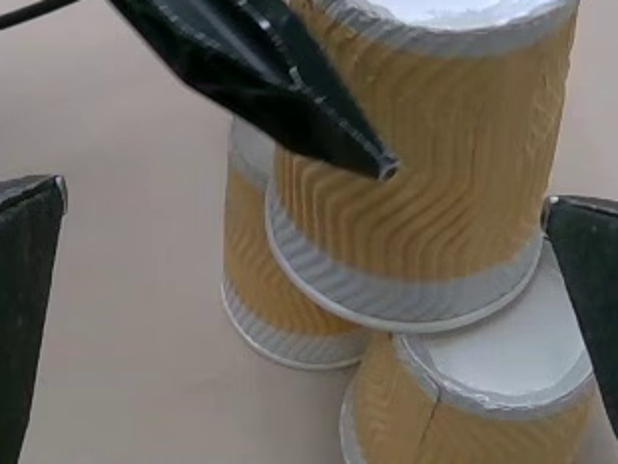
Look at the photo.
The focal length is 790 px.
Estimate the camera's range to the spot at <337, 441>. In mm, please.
I'd say 258 mm.
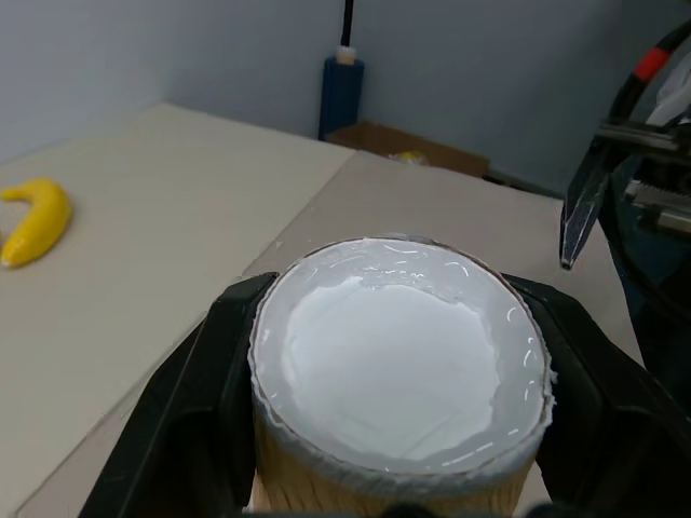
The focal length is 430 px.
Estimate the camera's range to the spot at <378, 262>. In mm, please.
I'd say 76 mm.
